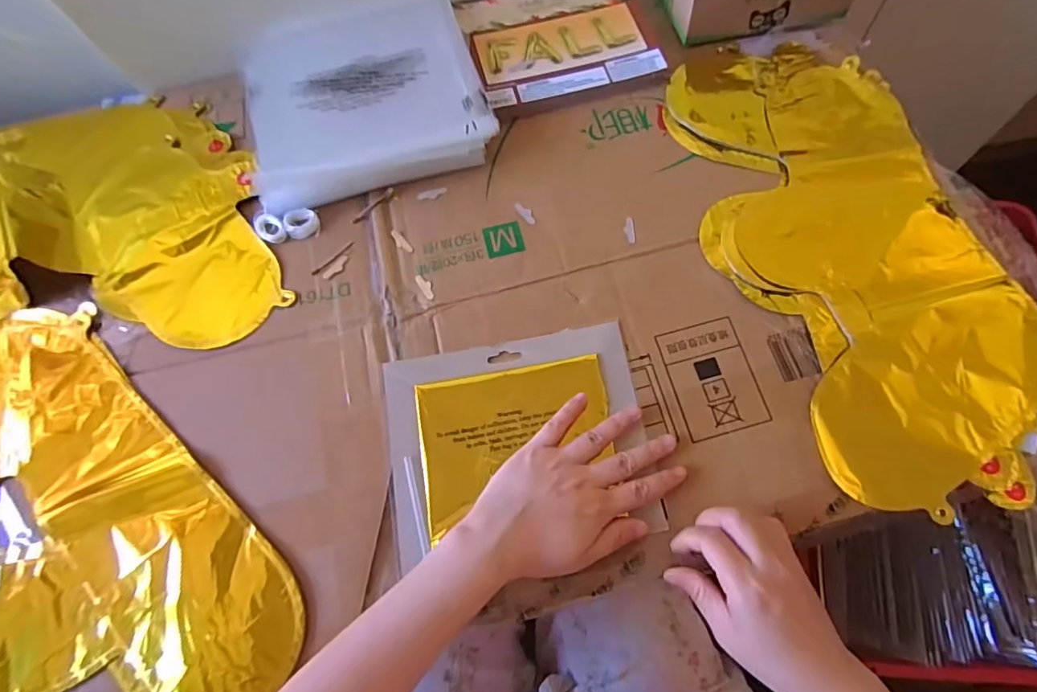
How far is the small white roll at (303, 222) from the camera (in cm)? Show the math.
Edge pixels: (282, 223), (320, 223)
Actual size ~ 3.4 cm
Size in the image = 320 - 282 = 38 px
Focal length ~ 520 px
Depth = focal length * actual size / size in the image = 520 * 3.4 / 38 = 46.5 cm
